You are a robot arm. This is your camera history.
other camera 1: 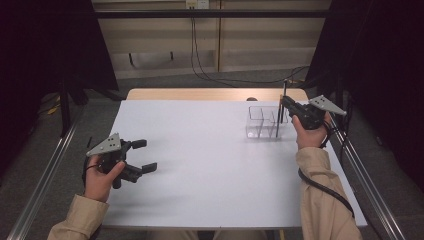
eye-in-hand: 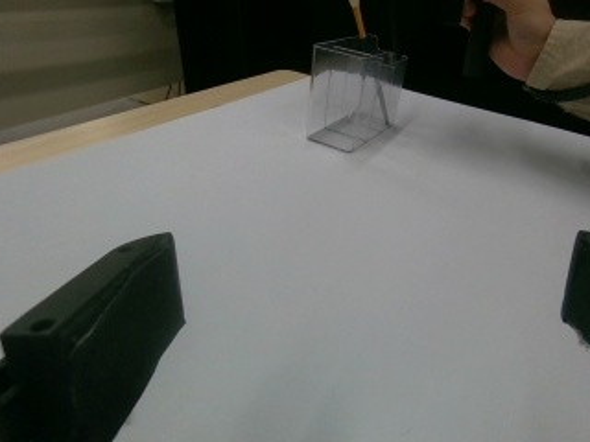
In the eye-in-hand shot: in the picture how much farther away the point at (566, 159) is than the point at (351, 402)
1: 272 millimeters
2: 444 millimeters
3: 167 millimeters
1
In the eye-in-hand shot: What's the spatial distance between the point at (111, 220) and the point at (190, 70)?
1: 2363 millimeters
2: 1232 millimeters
2
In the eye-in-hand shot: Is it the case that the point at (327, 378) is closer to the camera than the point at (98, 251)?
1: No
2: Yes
2
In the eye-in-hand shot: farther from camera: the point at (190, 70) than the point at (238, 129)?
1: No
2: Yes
2
